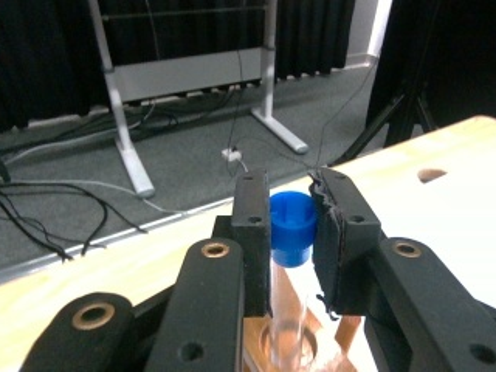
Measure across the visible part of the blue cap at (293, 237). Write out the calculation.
Actual size ≈ 2.1 cm
Opposite edges: (292, 191), (295, 265)
Apparent size = √((295 - 292)² + (265 - 191)²) = 74 px
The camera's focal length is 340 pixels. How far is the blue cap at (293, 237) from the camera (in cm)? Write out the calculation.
Depth = focal length × actual size / apparent size = 340 × 2.1 / 74 = 9.6 cm
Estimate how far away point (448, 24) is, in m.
1.216
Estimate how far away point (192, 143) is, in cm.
168.6
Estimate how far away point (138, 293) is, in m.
0.277
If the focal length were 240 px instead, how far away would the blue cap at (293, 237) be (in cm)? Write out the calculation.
Depth = focal length × actual size / apparent size = 240 × 2.1 / 74 = 6.8 cm
